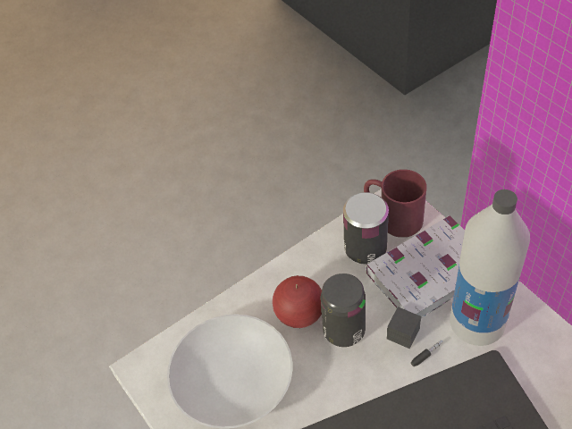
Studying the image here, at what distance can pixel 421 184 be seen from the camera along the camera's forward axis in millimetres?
1342

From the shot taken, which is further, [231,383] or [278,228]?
[278,228]

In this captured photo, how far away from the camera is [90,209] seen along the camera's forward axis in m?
2.445

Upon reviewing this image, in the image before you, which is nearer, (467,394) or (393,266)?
(467,394)

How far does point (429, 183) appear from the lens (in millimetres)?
2409

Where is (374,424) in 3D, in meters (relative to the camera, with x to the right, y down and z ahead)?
(0.129, 0.307, 1.151)

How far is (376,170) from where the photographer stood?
2.459 meters

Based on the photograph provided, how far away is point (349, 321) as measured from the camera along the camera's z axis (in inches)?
46.46

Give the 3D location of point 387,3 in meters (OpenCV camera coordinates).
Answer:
(0.318, -0.662, 2.458)

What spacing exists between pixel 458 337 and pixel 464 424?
152 millimetres

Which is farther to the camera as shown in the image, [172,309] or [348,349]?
[172,309]

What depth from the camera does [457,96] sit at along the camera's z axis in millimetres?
2636

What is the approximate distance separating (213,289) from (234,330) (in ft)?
3.217

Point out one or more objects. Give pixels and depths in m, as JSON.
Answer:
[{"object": "plug", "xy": [424, 354], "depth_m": 1.214}, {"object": "bowl", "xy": [230, 371], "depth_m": 1.231}, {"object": "book", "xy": [421, 268], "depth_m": 1.298}, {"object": "jar", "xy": [343, 310], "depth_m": 1.159}]

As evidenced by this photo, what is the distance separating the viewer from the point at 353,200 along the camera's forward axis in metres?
1.289

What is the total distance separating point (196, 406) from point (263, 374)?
113 mm

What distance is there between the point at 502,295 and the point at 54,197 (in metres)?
1.725

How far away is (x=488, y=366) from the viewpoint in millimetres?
1193
